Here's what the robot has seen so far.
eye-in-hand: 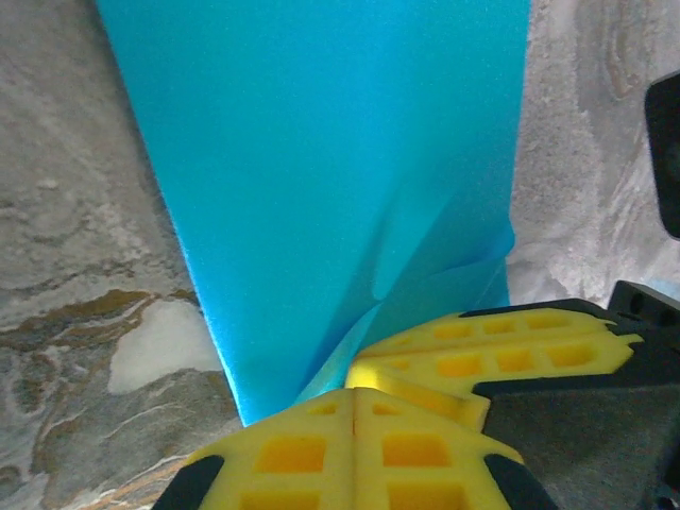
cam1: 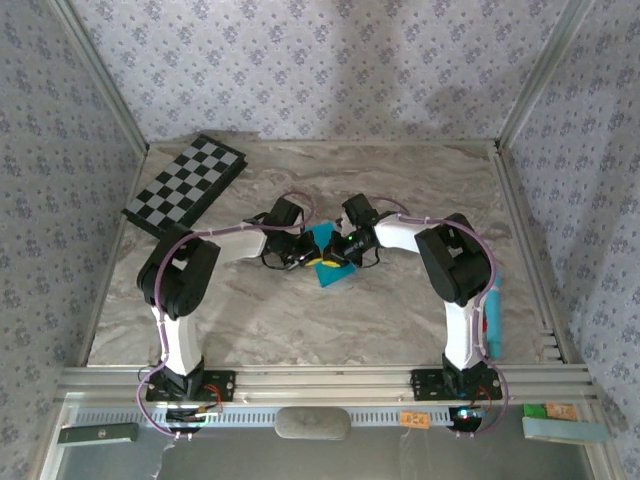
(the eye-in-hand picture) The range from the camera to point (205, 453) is 0.064 meters.
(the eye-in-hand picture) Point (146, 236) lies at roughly 0.066 meters from the camera.
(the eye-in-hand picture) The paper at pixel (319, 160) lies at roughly 0.081 meters from the camera.
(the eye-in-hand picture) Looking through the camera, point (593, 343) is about 0.091 meters away.
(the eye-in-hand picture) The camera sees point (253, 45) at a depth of 0.065 meters.
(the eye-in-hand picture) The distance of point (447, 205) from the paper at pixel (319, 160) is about 0.044 meters.
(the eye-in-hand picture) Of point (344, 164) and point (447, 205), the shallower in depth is point (344, 164).
